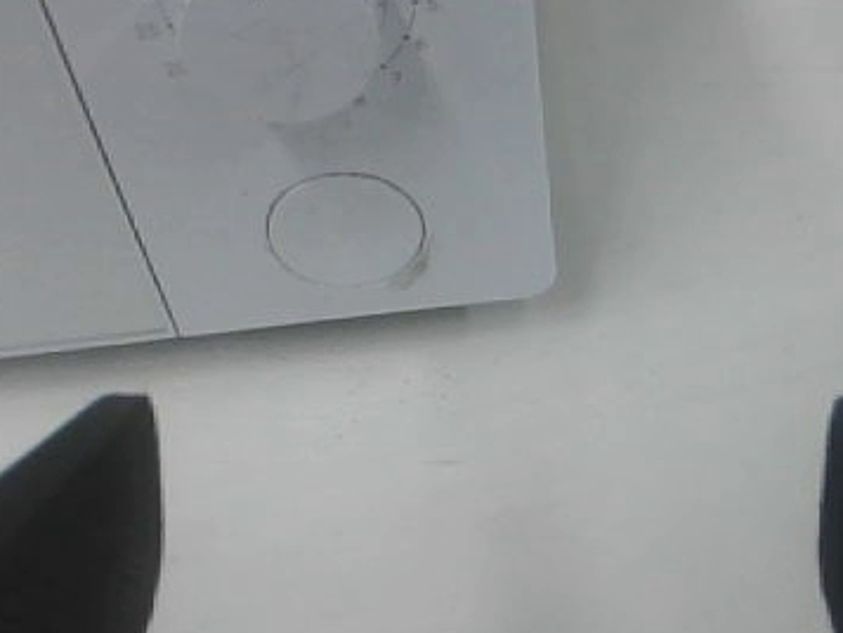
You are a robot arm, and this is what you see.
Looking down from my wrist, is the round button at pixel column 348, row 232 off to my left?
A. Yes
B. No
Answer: A
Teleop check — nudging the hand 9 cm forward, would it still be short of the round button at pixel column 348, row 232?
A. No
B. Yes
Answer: B
